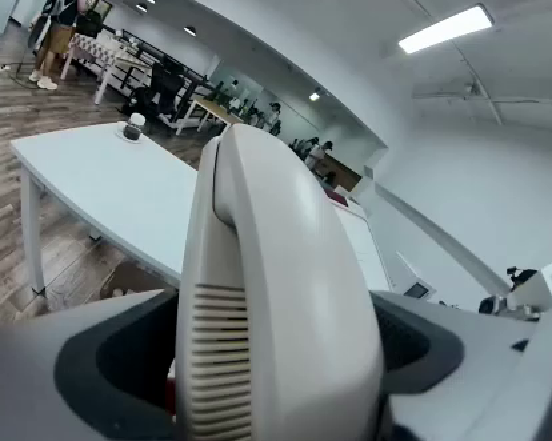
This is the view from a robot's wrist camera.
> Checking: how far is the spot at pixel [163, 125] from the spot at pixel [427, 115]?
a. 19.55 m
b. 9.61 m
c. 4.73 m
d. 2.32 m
c
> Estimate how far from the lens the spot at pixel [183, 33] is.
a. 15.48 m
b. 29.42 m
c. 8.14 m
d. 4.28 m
d
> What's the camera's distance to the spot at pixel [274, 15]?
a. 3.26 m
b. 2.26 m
b
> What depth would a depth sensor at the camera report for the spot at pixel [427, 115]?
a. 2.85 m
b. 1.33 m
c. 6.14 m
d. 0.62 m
a
